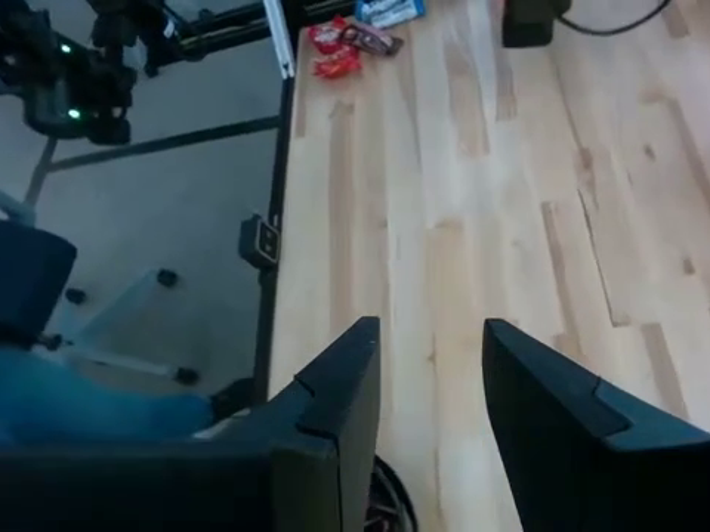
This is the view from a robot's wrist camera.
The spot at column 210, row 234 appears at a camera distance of 1816 millimeters.
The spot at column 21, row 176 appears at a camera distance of 2363 millimeters.
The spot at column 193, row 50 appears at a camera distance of 861 millimeters.
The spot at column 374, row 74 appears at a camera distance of 699 millimeters.
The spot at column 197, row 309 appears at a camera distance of 1685 millimeters.
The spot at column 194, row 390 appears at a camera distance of 1551 millimeters.
